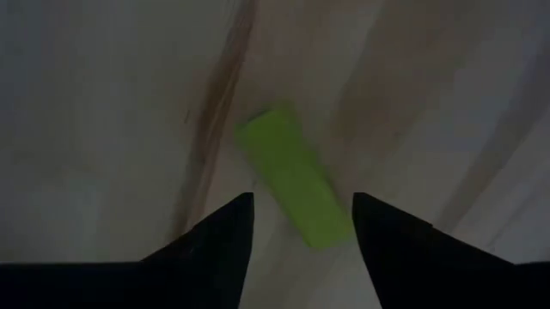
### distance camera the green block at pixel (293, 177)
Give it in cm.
13.2 cm

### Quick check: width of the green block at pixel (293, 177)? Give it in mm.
28 mm

